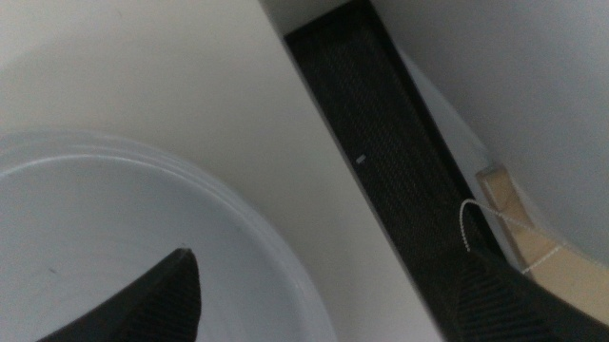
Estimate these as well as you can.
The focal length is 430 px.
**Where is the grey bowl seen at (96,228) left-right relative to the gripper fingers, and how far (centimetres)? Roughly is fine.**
Maybe 9 cm left.

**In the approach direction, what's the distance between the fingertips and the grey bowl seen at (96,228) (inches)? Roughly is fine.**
Around 2 in to go.

